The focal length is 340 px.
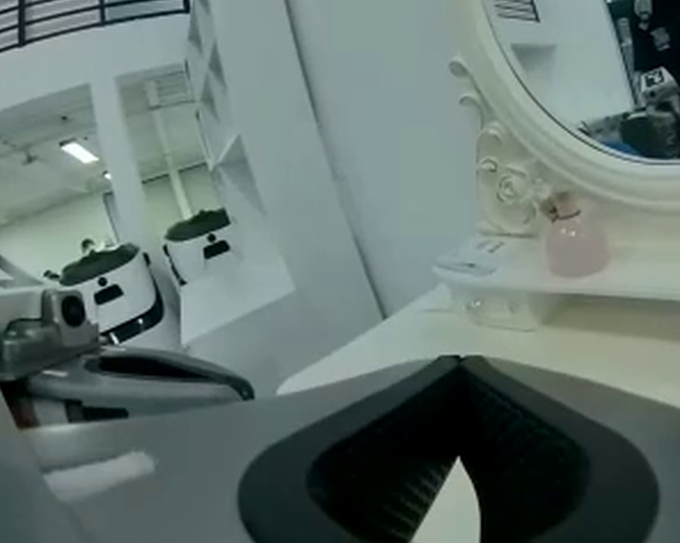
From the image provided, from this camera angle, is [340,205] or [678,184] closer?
[678,184]

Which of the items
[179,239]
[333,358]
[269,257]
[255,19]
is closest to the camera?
[333,358]

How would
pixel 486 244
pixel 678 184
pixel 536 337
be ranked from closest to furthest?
pixel 678 184, pixel 536 337, pixel 486 244

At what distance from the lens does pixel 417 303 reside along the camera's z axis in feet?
2.200

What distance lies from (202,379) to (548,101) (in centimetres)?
49.2

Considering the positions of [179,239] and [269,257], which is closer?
[269,257]

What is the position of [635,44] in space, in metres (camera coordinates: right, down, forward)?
(0.329, -0.262, 0.245)

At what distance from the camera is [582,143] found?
353mm

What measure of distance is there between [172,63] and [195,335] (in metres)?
2.596

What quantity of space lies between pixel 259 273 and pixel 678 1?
151.5 centimetres

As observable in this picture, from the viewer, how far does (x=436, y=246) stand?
0.798m

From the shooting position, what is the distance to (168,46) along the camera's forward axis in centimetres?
258.5

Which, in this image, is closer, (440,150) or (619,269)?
(619,269)

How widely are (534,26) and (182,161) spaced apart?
13.359ft

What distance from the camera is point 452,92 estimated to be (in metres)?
0.537

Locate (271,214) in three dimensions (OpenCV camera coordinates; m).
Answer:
(-0.209, -0.166, 1.083)

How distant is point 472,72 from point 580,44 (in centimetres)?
16.8

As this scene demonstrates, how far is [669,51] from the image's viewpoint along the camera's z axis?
0.701ft

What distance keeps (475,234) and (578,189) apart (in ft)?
0.950

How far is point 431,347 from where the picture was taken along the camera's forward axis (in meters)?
0.518

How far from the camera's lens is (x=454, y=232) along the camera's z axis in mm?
716

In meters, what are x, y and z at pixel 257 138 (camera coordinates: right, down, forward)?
(-0.262, -0.382, 1.034)

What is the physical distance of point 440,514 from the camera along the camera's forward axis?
291 millimetres
